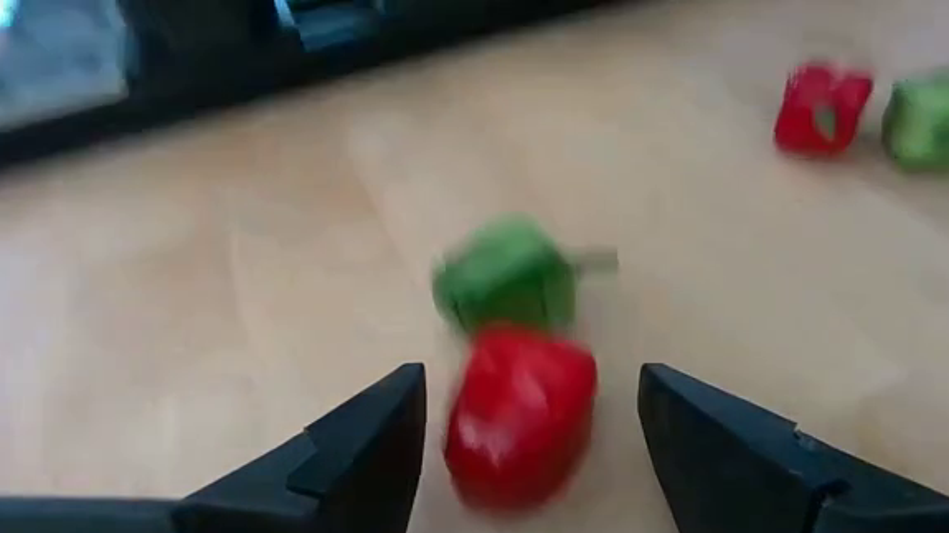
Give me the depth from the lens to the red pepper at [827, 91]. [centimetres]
16.4
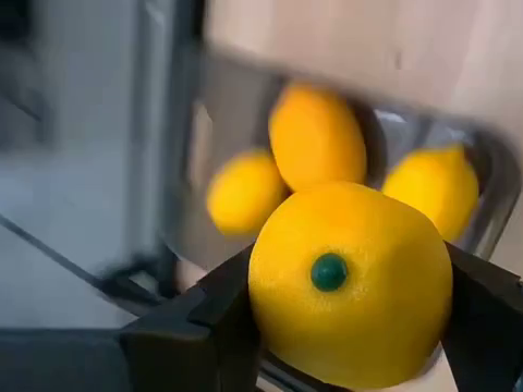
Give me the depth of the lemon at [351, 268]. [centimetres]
7.0
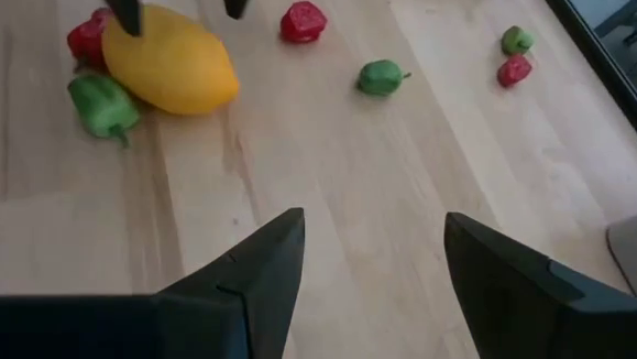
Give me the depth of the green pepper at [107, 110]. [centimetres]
19.5
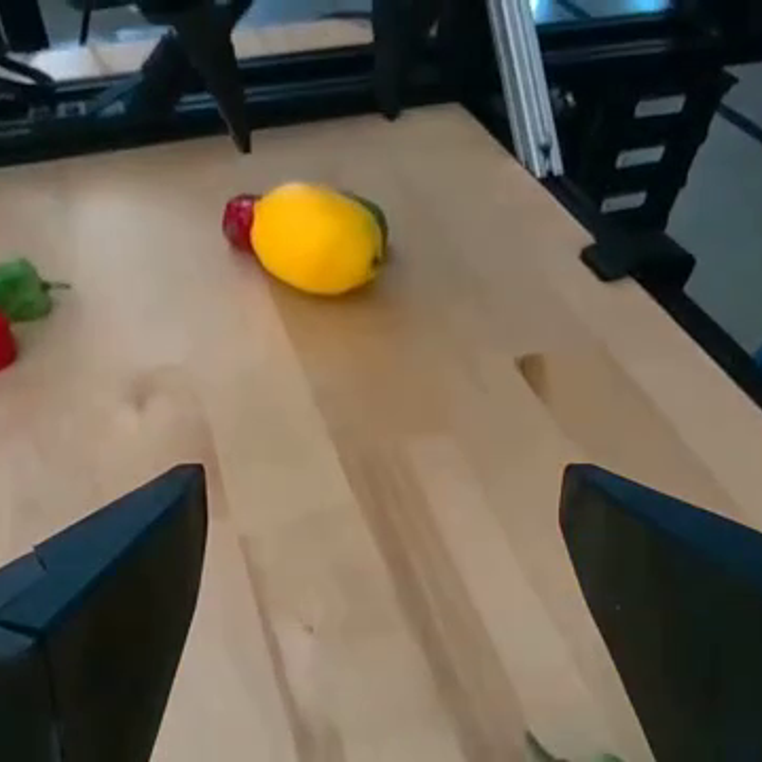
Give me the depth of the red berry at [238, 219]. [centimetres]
36.1
